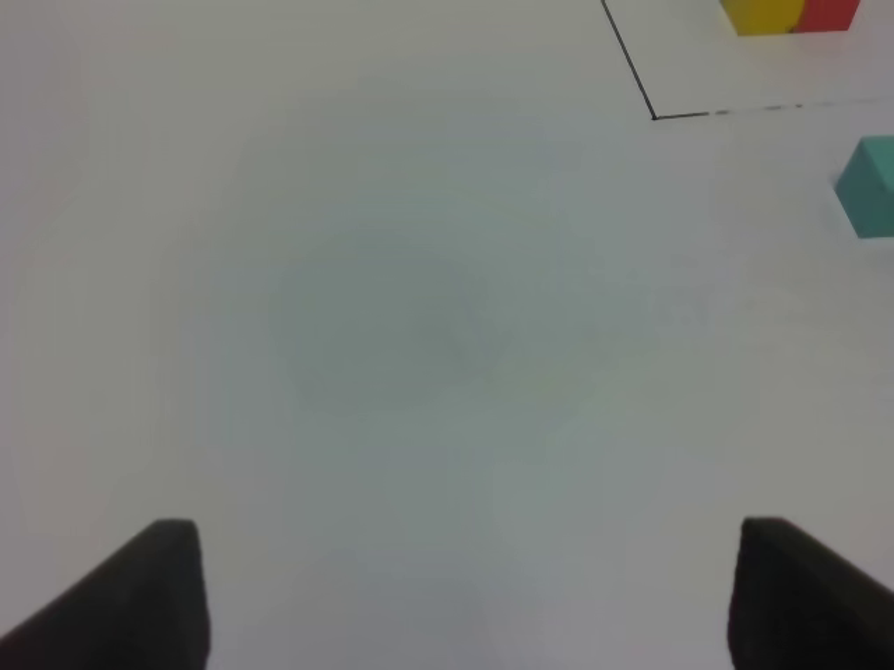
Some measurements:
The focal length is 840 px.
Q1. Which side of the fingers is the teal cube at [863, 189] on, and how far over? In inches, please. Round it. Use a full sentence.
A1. The off-center distance of the teal cube at [863, 189] from the gripper centerline is 9 in right.

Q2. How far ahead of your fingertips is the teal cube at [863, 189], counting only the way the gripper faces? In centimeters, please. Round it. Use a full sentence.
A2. The axial distance from the jaws to the teal cube at [863, 189] is 36 cm.

